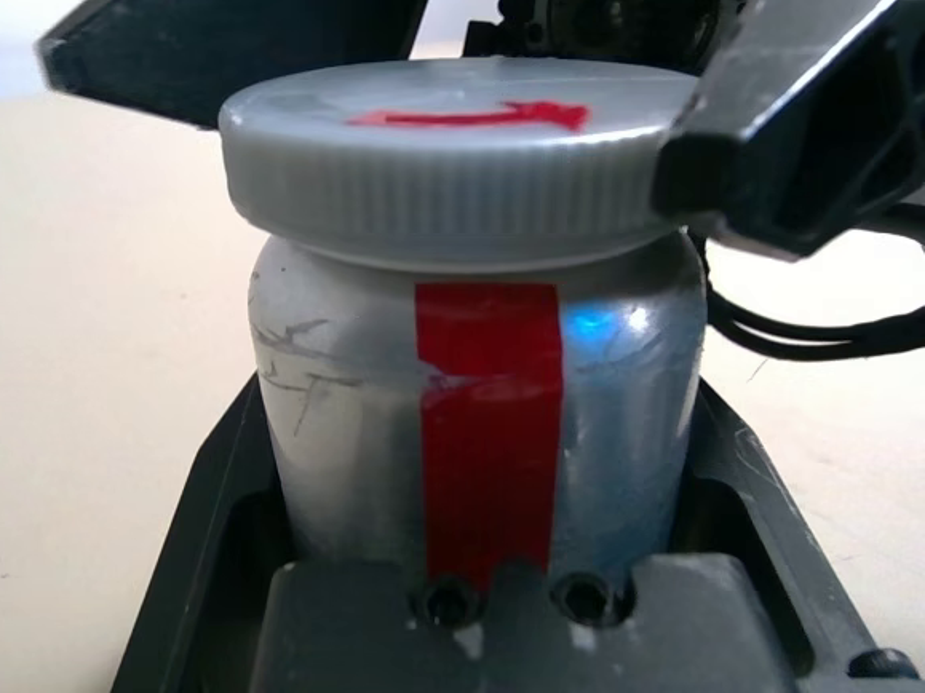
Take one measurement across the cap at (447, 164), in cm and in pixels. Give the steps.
True span ≈ 4.5 cm
Edges: (226, 164), (654, 164)
Span in the image = 654 − 226 = 428 px
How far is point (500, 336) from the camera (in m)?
0.065
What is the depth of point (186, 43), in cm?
10.3
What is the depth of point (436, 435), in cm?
6.8
